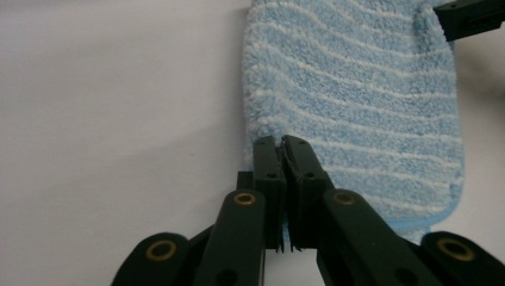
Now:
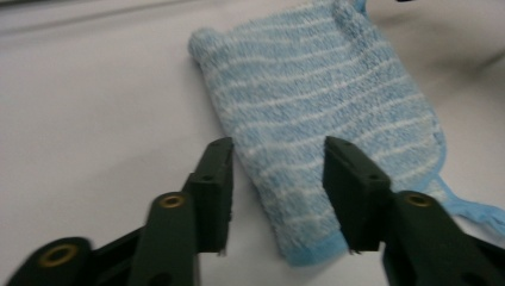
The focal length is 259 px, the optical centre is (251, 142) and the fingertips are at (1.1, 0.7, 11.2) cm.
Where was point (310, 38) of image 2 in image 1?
[372, 29]
